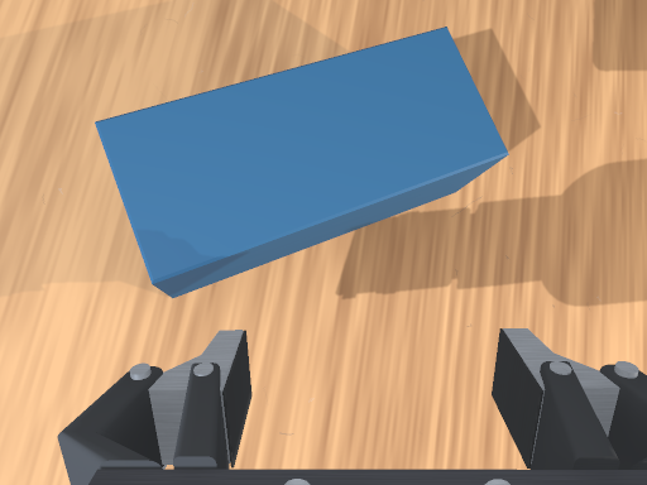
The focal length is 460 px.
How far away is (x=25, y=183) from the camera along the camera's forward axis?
0.193 meters

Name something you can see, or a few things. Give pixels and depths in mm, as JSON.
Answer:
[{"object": "block", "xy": [297, 157], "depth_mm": 164}]

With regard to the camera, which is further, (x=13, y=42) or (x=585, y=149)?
(x=585, y=149)

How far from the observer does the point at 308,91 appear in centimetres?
17.0

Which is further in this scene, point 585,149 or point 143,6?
point 585,149

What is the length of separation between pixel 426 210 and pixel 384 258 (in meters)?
0.032

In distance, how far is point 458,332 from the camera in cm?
21.1

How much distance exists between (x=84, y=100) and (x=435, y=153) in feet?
0.506

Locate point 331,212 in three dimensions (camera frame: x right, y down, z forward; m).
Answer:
(0.003, -0.010, 0.161)

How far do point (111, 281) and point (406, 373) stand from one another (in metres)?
0.131

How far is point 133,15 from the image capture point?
217mm

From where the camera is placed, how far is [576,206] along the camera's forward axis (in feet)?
0.777

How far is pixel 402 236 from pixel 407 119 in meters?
0.061

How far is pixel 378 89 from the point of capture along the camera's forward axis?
0.575 ft

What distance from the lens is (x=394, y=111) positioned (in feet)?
0.572

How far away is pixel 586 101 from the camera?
0.828 ft

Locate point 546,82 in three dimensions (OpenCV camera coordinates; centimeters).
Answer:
(12.1, -8.7, 25.0)

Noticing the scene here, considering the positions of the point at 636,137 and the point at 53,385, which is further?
the point at 636,137
